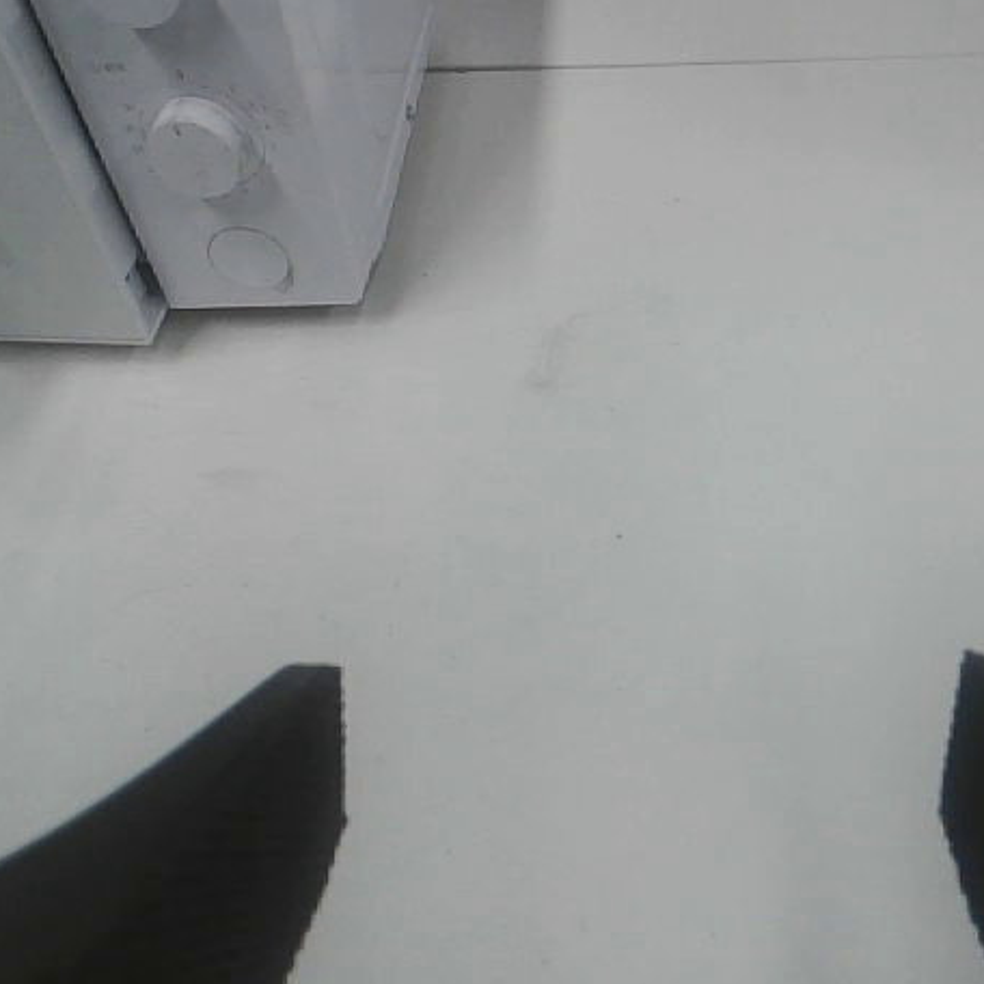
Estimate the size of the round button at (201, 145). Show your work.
True size ≈ 3.9 cm
Edge pixels: (167, 181), (232, 115)
Size in the image = √((232 - 167)² + (181 - 115)²) = 93 px
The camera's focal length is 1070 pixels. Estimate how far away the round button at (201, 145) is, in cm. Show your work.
Distance from the camera = focal length · true size / size in the image = 1070 · 3.9 / 93 = 44.9 cm
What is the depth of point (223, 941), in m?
0.089
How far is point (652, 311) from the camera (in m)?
0.538
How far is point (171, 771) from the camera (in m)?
0.091
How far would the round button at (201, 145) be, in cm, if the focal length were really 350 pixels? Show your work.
Distance from the camera = focal length · true size / size in the image = 350 · 3.9 / 93 = 14.7 cm
